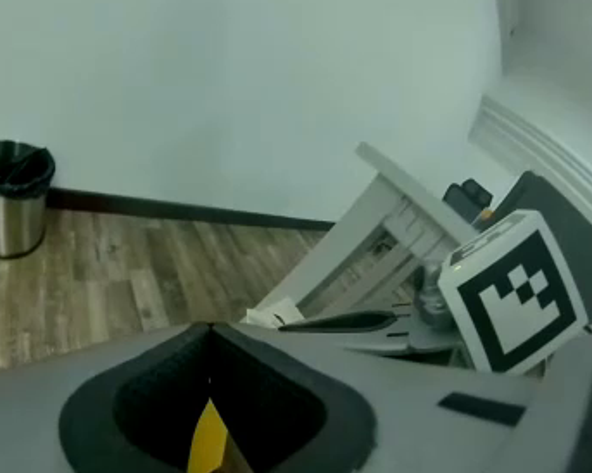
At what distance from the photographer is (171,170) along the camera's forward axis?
920 millimetres

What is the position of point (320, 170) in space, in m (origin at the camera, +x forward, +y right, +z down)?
(1.541, 0.151, -0.385)

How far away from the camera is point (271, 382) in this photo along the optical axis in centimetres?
8.0

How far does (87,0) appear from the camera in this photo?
0.344 meters

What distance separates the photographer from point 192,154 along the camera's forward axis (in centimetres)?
92.5

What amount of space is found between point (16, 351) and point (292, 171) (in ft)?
4.475

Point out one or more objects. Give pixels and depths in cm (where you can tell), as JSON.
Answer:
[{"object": "steel trash can", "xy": [9, 201], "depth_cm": 37.4}, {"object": "yellow-and-brown scrap", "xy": [216, 454]}]

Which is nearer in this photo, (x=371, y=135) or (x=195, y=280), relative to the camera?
(x=195, y=280)

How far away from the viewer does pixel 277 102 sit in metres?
0.998

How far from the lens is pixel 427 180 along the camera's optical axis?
9.981 ft

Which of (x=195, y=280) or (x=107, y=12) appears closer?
(x=107, y=12)

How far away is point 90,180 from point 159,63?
496 mm

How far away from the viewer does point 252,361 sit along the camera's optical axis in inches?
3.39

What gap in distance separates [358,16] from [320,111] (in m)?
0.462

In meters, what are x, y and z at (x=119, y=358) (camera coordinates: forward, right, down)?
(0.068, -0.053, 0.042)

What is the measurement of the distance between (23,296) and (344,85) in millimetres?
1509

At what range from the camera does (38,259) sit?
54.0 centimetres

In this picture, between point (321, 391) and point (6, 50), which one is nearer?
point (321, 391)
